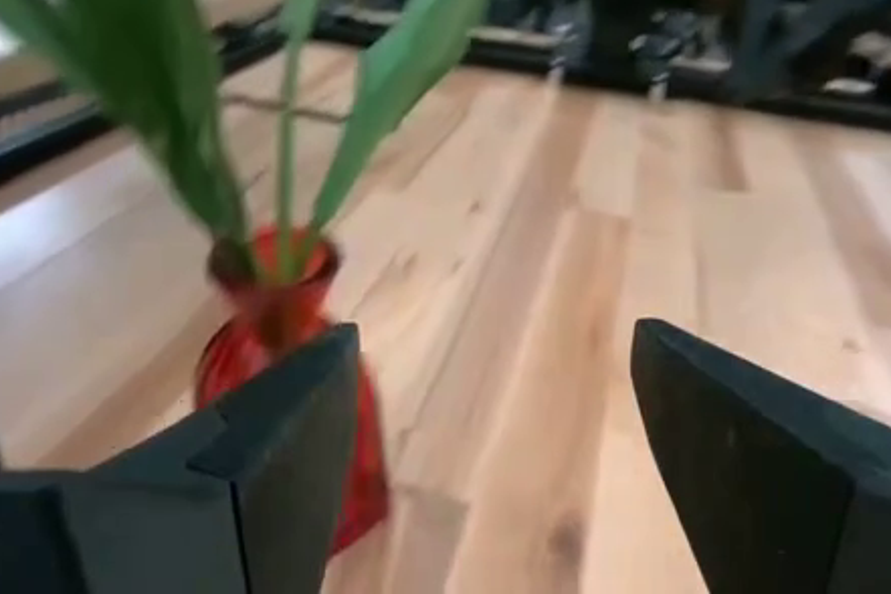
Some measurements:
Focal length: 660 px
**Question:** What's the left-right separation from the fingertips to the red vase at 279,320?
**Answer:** 54 millimetres to the left

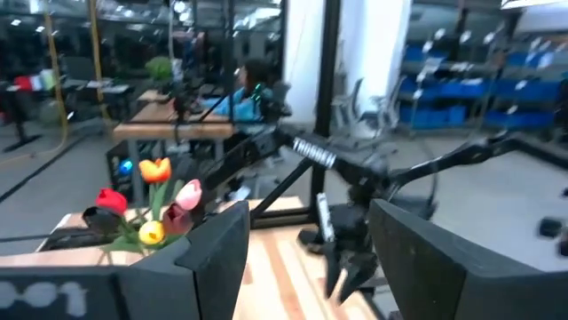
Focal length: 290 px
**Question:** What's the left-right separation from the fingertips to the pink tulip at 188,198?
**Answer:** 153 millimetres to the left

